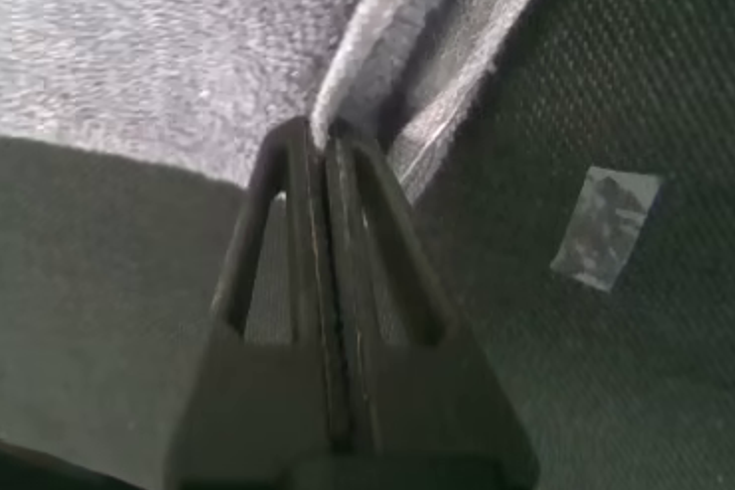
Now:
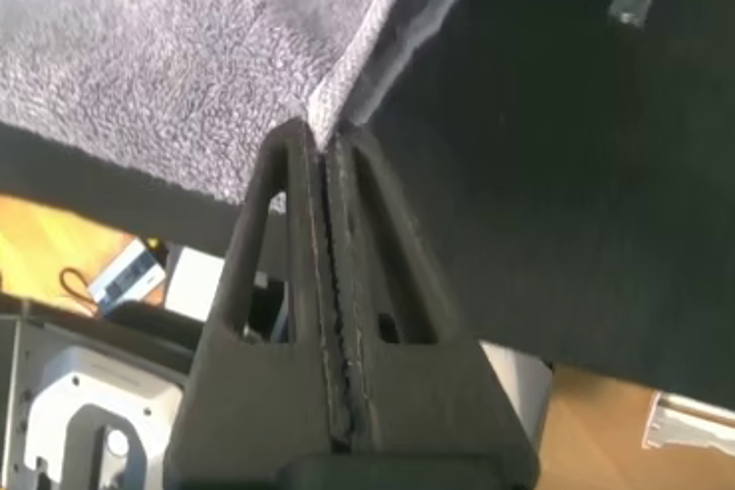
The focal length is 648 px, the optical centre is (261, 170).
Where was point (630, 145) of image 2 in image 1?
[581, 435]
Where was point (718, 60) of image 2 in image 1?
[734, 354]
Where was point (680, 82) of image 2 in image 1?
[666, 373]
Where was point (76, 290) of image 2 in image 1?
out of view
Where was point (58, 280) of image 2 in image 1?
out of view
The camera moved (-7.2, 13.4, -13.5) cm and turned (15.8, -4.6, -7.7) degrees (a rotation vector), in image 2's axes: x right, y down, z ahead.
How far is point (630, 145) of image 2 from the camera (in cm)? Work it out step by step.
Same point in image 1: (581, 435)
Lens distortion: small
Without the rotation = (581, 435) rotated by (-15.8, 4.6, 7.7) degrees = (657, 757)
Shift in y = 757 − 145 = 612 px
Pixels from centre = 757 − 170 = 587 px
Depth = (focal length × move down − pixels from centre × move ahead) / shift = (648 × 13.4 − 587 × (-13.5)) / 612 = (8683.2 − (-7924.5)) / 612 = 16607.7 / 612 = 27.1 cm
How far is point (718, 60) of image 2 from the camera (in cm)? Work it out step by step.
Same point in image 1: (734, 354)
Lens distortion: small
Without the rotation = (734, 354) rotated by (-15.8, 4.6, 7.7) degrees = (852, 677)
Shift in y = 677 − 60 = 617 px
Pixels from centre = 677 − 170 = 507 px
Depth = (focal length × move down − pixels from centre × move ahead) / shift = (648 × 13.4 − 507 × (-13.5)) / 617 = (8683.2 − (-6844.5)) / 617 = 15527.7 / 617 = 25.2 cm
